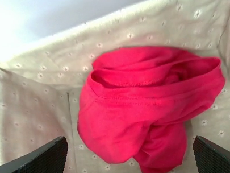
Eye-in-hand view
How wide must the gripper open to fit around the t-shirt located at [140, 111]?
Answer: The t-shirt located at [140, 111]: about 0.183m.
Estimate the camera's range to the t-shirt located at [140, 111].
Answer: It's about 0.329m away.
